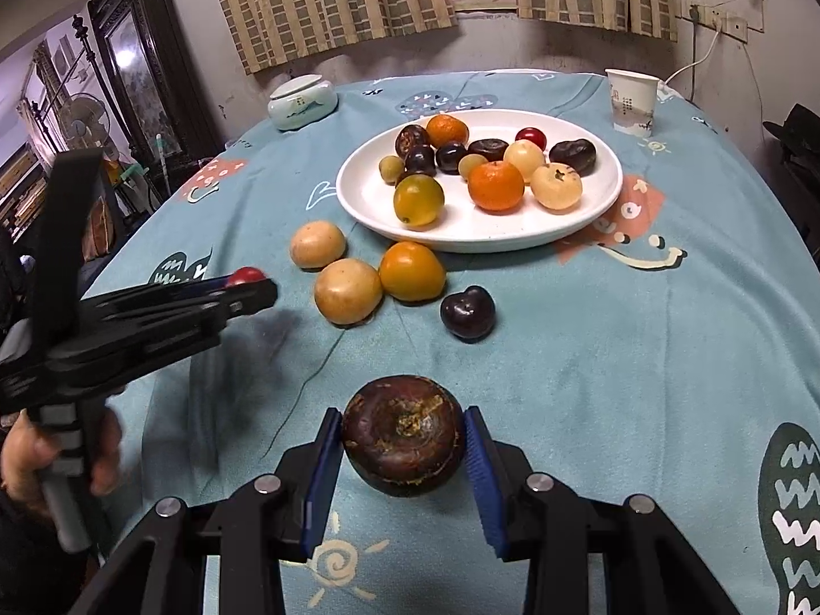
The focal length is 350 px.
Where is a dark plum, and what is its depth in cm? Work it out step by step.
Location: (466, 312)
Endpoints: (444, 326), (494, 305)
Size in pixels = √((494 − 444)² + (326 − 305)²) = 54 px
Real size ≈ 3.1 cm
Depth = focal length × real size / size in pixels = 350 × 3.1 / 54 = 20.1 cm
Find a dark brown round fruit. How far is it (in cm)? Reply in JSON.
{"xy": [404, 439], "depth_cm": 10.5}
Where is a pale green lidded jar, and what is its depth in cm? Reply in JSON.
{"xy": [301, 103], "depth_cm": 52.1}
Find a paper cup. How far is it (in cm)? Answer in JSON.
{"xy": [632, 101], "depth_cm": 29.1}
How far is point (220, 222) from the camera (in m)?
0.375
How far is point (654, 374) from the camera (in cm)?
15.8
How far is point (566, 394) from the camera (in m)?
0.168
